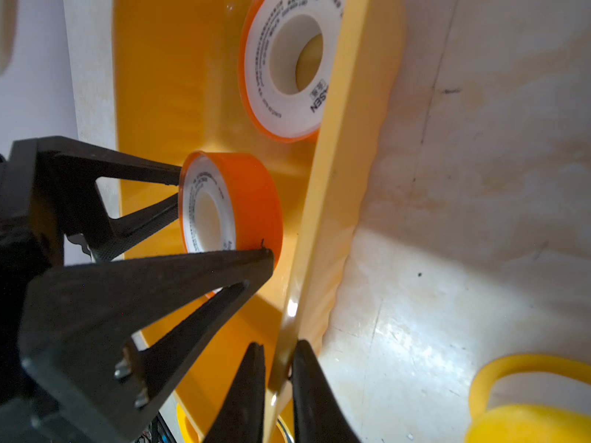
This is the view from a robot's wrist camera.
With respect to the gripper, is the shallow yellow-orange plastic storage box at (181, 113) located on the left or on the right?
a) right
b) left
b
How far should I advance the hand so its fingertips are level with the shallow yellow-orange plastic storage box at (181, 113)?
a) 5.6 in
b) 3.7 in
a
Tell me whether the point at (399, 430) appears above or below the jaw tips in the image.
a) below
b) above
a
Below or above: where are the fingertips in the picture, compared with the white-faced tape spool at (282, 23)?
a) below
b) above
a
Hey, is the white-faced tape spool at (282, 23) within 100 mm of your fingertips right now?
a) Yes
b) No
b
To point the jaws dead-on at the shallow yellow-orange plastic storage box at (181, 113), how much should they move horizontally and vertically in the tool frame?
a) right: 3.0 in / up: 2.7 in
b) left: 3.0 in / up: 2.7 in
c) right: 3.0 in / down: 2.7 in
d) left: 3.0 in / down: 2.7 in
b
